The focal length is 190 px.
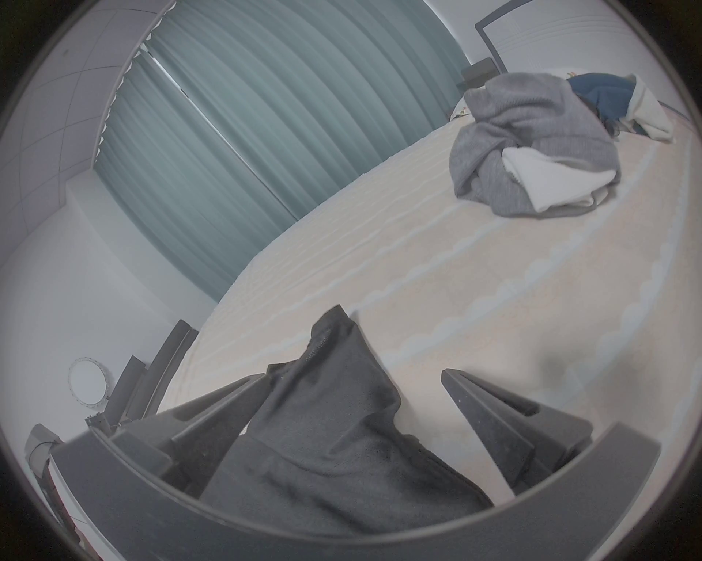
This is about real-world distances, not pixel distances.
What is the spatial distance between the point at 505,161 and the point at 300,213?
1423 millimetres

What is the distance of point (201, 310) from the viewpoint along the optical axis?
6.160 ft

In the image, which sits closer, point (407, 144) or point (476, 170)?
point (476, 170)

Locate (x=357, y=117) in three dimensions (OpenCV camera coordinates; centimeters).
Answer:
(4.5, -104.9, 98.2)

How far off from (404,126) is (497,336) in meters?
1.402

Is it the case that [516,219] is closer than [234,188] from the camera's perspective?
Yes

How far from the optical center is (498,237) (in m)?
0.155

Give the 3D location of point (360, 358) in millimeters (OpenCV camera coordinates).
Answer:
(8, 66, 154)

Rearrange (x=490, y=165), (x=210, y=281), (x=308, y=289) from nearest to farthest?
(x=490, y=165), (x=308, y=289), (x=210, y=281)

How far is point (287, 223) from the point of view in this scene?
4.765ft

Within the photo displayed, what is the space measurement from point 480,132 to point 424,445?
0.332 metres

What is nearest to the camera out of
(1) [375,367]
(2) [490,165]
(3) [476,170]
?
(1) [375,367]

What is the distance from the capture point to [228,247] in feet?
5.221

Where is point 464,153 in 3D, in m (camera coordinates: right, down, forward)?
(0.156, -0.173, 0.205)

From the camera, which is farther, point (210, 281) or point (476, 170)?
point (210, 281)

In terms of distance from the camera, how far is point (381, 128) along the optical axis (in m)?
1.021

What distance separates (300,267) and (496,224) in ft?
1.294

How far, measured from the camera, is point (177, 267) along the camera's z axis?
67.86 inches

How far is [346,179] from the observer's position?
4.058ft

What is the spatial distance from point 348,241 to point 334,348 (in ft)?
0.801

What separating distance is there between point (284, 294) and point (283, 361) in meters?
0.189

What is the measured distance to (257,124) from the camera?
99.1 cm

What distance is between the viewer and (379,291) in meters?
0.213
